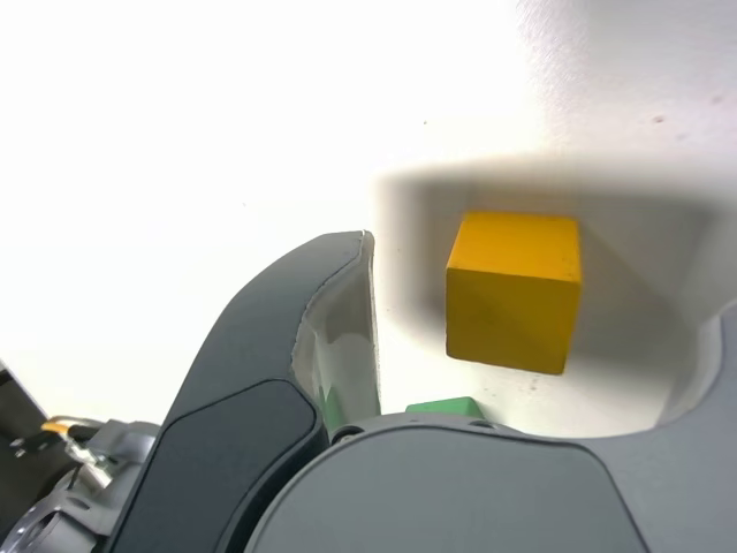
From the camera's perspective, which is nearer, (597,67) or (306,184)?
(597,67)

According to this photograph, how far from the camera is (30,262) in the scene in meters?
0.298

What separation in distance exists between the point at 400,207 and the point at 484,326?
60 mm

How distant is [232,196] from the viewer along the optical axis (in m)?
0.207

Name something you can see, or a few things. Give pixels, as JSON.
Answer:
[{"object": "cable connector", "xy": [55, 429]}]

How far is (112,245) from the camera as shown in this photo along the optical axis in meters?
0.258

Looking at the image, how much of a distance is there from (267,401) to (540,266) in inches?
3.91

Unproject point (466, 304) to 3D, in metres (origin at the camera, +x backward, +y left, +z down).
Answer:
(-0.148, -0.034, 0.009)

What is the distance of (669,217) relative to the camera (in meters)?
0.149

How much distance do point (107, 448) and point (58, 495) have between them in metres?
0.051

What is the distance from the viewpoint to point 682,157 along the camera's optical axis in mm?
137

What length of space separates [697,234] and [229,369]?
6.12 inches

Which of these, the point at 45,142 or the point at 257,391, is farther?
the point at 45,142

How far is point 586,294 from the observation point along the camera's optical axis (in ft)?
0.577

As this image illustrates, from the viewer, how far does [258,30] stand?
15.9 centimetres

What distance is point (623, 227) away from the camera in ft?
0.512

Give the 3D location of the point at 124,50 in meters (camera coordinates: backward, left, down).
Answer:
(-0.181, 0.098, -0.092)
